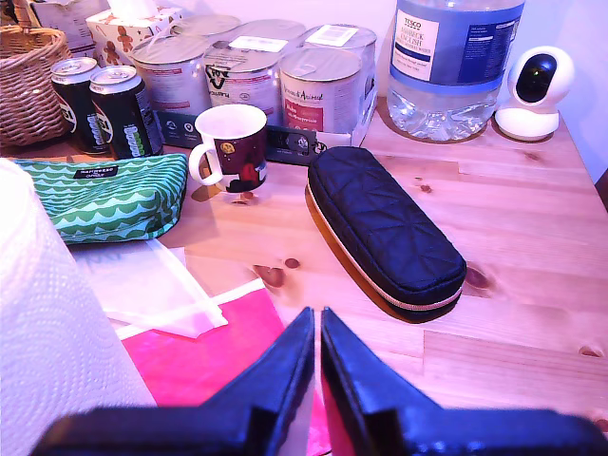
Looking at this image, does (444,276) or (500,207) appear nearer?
(444,276)

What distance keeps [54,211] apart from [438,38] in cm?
47.3

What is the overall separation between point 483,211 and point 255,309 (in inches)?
11.14

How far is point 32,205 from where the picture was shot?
169 millimetres

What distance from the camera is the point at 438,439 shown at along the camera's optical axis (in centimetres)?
5.2

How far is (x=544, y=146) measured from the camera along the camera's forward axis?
592 mm

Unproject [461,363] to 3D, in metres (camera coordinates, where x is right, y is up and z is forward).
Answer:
(0.121, -0.107, 0.347)

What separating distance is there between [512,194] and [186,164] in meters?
0.40

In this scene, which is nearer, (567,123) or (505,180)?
(505,180)

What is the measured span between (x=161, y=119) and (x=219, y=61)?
0.12 meters

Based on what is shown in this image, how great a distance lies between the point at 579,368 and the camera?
1.123 ft

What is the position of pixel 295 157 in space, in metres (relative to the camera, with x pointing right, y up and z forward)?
(-0.019, 0.096, 0.563)

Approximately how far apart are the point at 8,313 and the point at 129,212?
0.30 metres

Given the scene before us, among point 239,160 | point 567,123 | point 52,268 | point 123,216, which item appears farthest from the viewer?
point 567,123

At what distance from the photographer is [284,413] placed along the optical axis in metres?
0.08

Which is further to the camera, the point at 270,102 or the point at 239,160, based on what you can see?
the point at 270,102

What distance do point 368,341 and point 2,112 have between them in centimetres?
53.9

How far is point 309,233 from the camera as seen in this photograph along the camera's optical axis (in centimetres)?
46.9

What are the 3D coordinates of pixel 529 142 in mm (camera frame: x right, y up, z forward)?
(304, 121, 599)

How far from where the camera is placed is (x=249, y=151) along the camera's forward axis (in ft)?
1.61

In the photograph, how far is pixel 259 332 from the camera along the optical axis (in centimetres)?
36.7

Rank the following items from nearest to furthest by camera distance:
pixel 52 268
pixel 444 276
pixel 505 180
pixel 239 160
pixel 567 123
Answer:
1. pixel 52 268
2. pixel 444 276
3. pixel 239 160
4. pixel 505 180
5. pixel 567 123

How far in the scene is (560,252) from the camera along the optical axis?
43.9 cm
